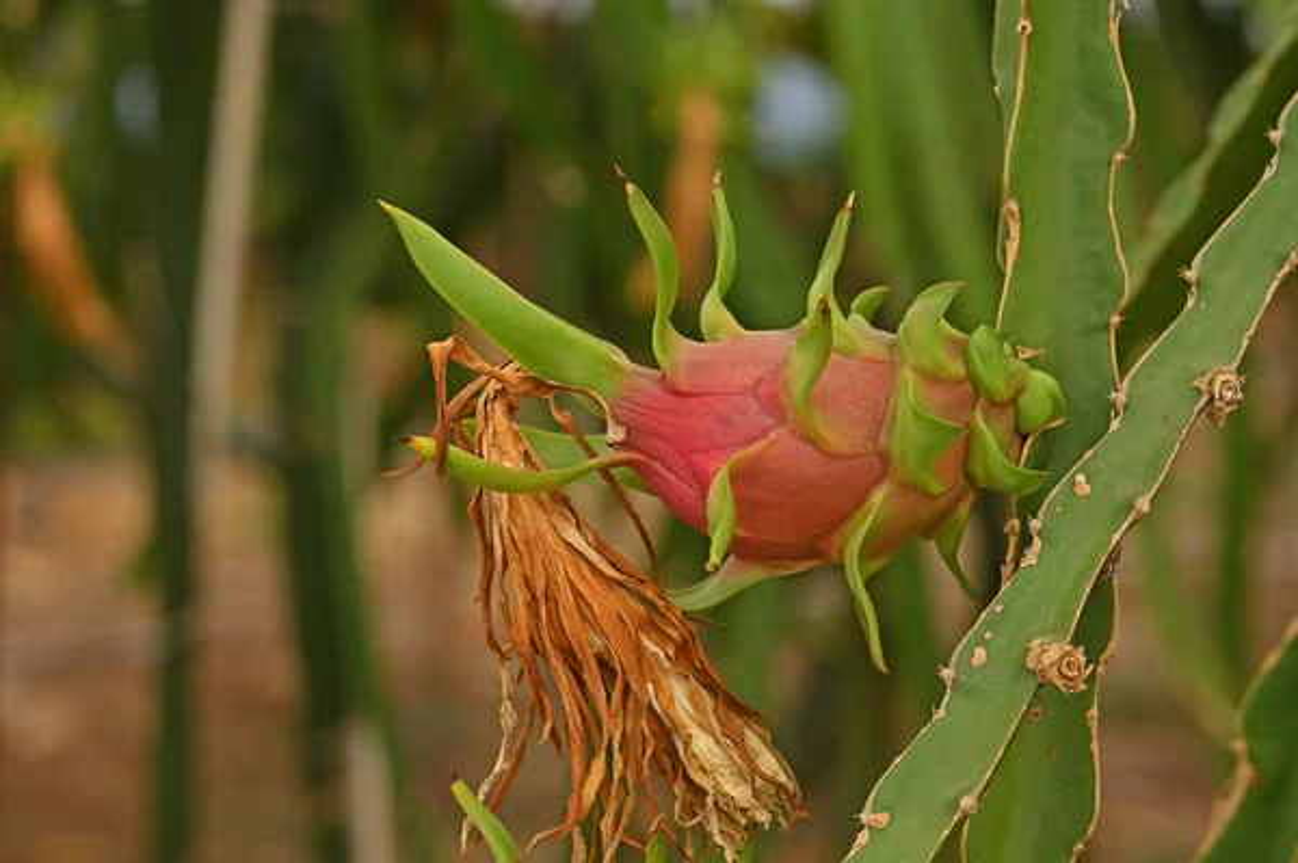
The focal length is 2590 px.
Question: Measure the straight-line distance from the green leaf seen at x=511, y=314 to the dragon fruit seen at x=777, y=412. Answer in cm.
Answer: 6.5 centimeters

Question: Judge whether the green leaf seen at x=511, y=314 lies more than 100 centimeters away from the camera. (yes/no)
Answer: No

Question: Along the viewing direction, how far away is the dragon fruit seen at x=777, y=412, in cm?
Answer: 57.5 centimeters

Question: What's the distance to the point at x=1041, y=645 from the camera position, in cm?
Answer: 56.5 centimeters

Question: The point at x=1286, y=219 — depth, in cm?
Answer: 59.5 centimeters

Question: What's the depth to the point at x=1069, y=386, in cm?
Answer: 61.2 centimeters

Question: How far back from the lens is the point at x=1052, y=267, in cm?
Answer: 61.9 centimeters

